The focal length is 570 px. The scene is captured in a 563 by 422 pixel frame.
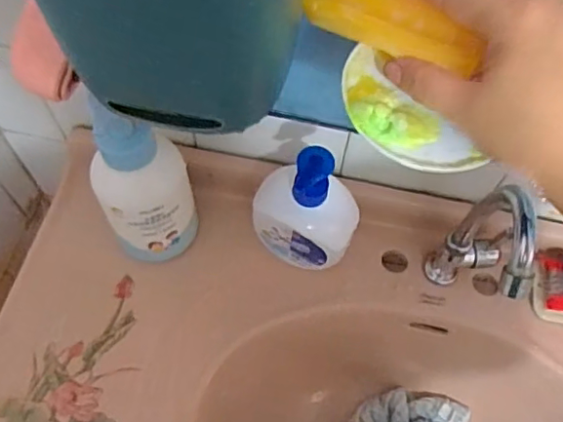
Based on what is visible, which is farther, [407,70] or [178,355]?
[178,355]

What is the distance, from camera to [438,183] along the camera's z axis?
1.879ft

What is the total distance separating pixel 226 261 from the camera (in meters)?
0.58

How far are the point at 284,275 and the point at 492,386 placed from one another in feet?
0.81

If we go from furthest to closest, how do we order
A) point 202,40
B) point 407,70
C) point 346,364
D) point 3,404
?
1. point 346,364
2. point 3,404
3. point 407,70
4. point 202,40

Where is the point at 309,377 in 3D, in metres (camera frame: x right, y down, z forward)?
(0.029, 0.170, 0.578)

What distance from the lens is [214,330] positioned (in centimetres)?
55.6

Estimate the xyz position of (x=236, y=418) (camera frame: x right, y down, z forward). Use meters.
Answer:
(-0.042, 0.195, 0.537)

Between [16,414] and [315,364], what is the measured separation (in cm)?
27.5

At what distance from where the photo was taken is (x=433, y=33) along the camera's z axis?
0.30 metres

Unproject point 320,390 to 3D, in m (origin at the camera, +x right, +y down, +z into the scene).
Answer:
(0.041, 0.187, 0.591)

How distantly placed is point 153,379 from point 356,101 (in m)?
0.34

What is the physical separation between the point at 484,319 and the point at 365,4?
365mm

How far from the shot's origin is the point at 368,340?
577 mm

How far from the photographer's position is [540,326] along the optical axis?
55.1 cm

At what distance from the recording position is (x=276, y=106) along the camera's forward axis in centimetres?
31.5

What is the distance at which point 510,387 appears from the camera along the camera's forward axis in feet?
1.88

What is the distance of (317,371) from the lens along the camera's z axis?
1.903ft

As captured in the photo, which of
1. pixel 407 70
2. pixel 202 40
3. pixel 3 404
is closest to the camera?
pixel 202 40

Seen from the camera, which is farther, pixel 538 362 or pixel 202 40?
pixel 538 362

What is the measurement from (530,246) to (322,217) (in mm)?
186

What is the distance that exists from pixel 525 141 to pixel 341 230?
0.901ft

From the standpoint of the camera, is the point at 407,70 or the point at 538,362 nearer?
the point at 407,70
